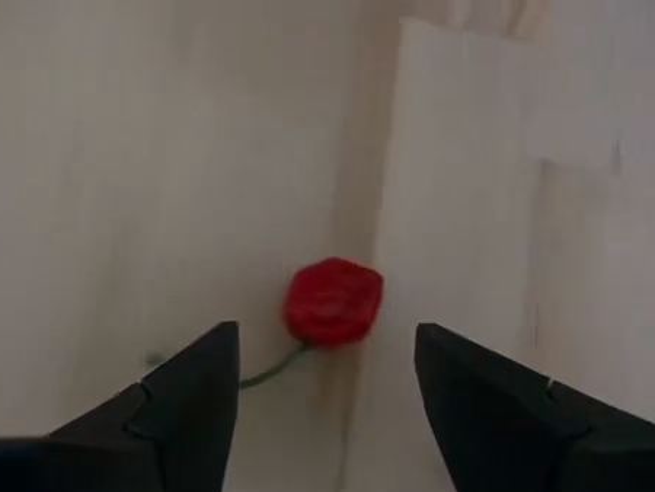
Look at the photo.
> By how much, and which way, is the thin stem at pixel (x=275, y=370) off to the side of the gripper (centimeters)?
Close to 1.3 centimeters to the left.
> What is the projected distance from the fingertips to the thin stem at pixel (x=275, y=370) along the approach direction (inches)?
About 0.5 inches, forward only.
